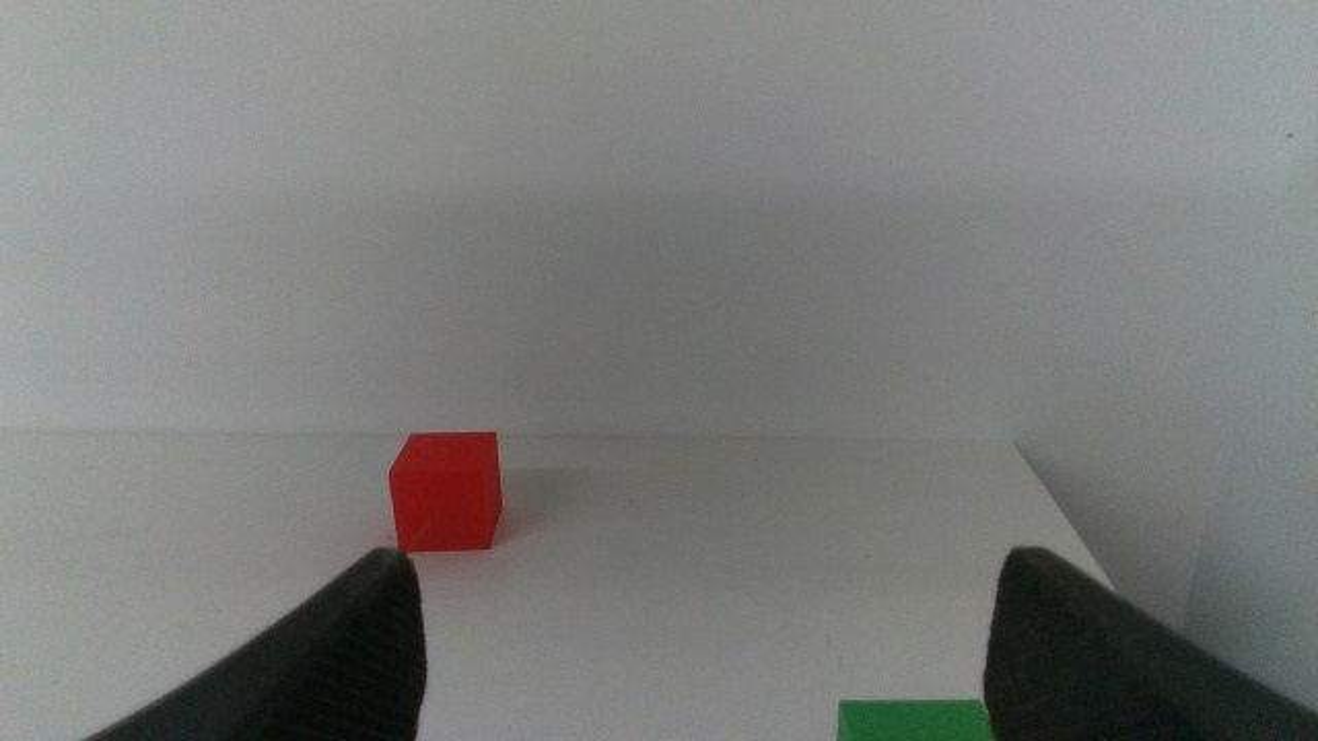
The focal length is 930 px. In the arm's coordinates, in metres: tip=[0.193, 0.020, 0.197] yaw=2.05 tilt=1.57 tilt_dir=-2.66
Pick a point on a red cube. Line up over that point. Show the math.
Red cube: pixel (445, 492)
Where the gripper would land: below the image
Gap right in the image ≈ -0.122 m
Gap up in the image ≈ 0.352 m
Image right, in the arm's axes = (cos(yaw), sin(yaw)) = (cos(2.05), sin(2.05)) = (-0.461, 0.887)
Image up, in the arm's axes = (-sin(yaw), cos(yaw)) = (-0.887, -0.461)
Move = gap right × image right + gap up × image up = -0.122 × (-0.461, 0.887) + 0.352 × (-0.887, -0.461) = (-0.256, -0.270) m
Target = tip + move = (0.193, 0.020) + (-0.256, -0.270) = (-0.063, -0.250) m
Distance to move = √((-0.256)² + (-0.270)²) = 0.372 m
Lined up before the move (within 0.02 m)? 0.372 ≥ 0.02, so no
